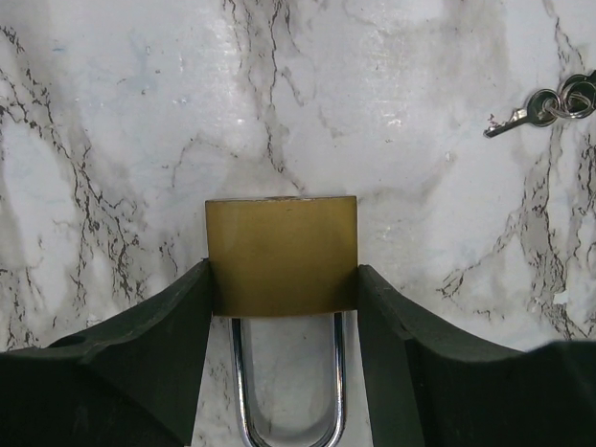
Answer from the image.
From the camera, the spot at [242, 117] is more distant than the spot at [415, 430] by 71 millimetres.
The distance between the lens and the keys @ [555, 100] is 153 millimetres.
Seen from the camera, the steel shackle @ [286, 414] lies at a depth of 164 millimetres.
Comparing how far the spot at [392, 406] and the spot at [370, 105] are from the camera, the nearer is the spot at [392, 406].
The spot at [512, 95] appears at a camera distance of 152 millimetres.
